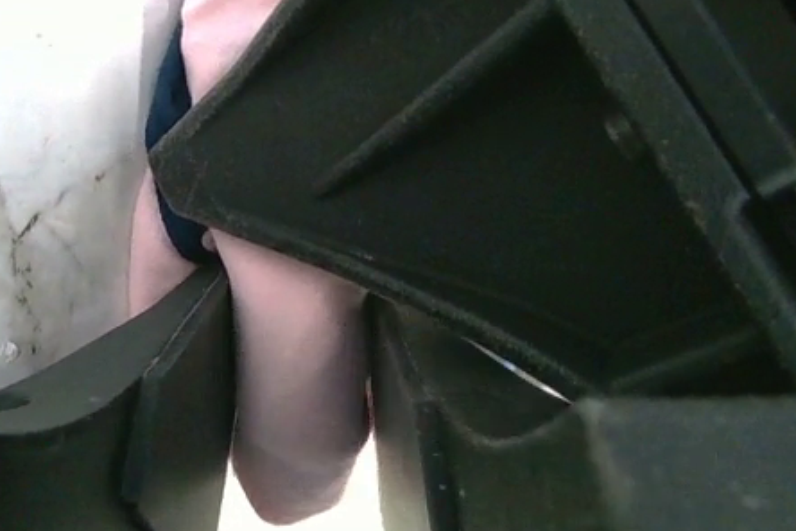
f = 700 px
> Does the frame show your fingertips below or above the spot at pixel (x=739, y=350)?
above
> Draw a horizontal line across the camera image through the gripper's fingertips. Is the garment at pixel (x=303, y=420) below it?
yes
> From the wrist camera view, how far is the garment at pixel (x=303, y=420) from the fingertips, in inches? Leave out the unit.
1.5
